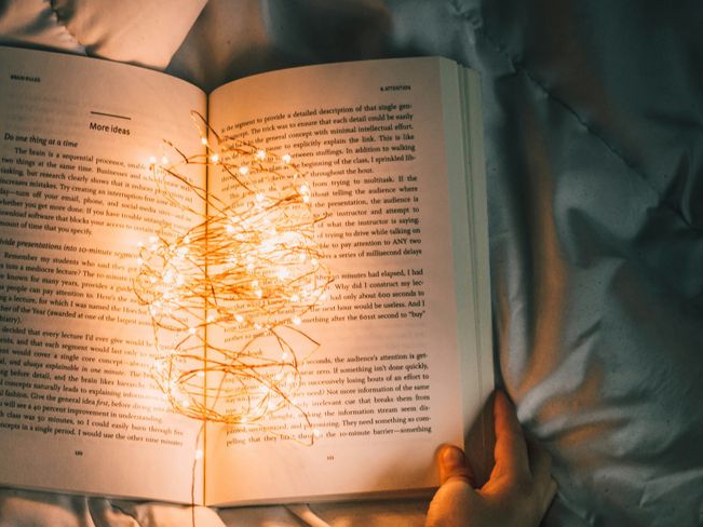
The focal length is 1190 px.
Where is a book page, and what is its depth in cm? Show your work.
Location: (61, 281)
Endpoints: (61, 490), (65, 55)
Size in pixels = sqrt((65 - 61)^2 + (490 - 55)^2) = 435 px
Physical size: about 21.5 cm
Distance = focal length * physical size / size in pixels = 1190 * 21.5 / 435 = 58.8 cm
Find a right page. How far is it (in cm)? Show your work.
Location: (378, 283)
Endpoints: (359, 496), (386, 61)
Size in pixels = sqrt((386 - 359)^2 + (496 - 61)^2) = 436 px
Physical size: about 21.6 cm
Distance = focal length * physical size / size in pixels = 1190 * 21.6 / 436 = 59.0 cm
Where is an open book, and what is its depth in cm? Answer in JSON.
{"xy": [93, 333], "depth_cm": 58.5}
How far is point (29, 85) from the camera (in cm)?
60.4
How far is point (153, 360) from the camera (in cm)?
59.1
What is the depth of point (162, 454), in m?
0.586
